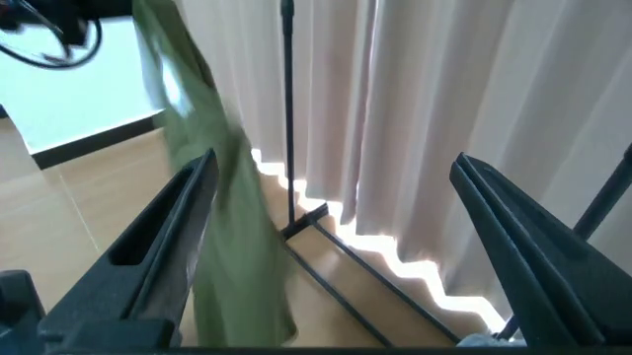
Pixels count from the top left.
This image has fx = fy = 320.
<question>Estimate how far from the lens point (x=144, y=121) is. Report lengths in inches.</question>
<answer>73.0</answer>
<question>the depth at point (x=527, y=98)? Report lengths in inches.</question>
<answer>25.2</answer>
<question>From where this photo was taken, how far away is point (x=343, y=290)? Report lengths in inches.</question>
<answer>39.7</answer>
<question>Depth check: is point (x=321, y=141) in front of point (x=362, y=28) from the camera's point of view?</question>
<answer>no</answer>
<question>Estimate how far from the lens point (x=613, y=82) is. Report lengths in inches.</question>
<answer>21.2</answer>
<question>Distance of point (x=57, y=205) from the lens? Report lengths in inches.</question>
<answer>53.7</answer>
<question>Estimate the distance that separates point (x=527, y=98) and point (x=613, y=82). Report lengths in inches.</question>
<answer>5.1</answer>
